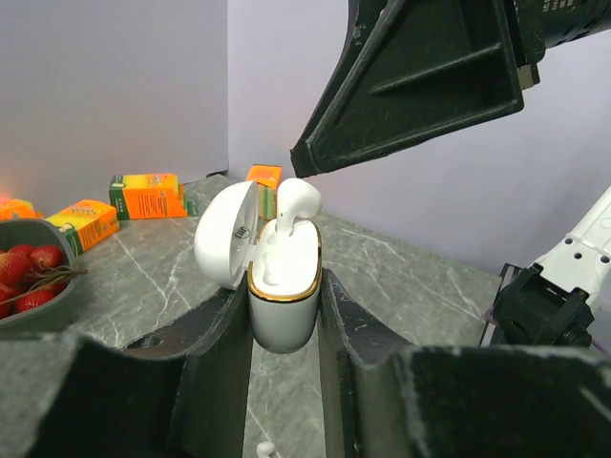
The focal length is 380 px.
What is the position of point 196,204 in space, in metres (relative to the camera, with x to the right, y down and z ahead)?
(-0.236, -0.059, 0.818)

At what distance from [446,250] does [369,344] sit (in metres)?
0.733

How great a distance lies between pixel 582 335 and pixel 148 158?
2.691 ft

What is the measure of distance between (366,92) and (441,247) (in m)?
0.672

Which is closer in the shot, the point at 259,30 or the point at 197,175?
the point at 259,30

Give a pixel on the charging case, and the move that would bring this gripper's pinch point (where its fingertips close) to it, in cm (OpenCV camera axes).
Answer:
(284, 305), offset (0.0, 0.4, -4.2)

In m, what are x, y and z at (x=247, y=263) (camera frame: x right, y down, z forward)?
(-0.018, 0.011, 0.122)

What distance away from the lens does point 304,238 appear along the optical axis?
0.132 metres

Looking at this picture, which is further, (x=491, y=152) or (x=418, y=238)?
(x=418, y=238)

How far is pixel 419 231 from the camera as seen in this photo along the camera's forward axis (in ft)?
2.530

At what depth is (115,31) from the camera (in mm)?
677

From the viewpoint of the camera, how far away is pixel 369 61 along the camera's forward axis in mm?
140

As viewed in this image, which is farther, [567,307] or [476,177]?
[476,177]

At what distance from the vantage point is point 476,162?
0.661 metres

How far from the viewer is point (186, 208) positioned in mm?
776

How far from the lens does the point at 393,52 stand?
14.1cm

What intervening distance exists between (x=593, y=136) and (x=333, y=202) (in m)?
0.486

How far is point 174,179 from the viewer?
0.758m
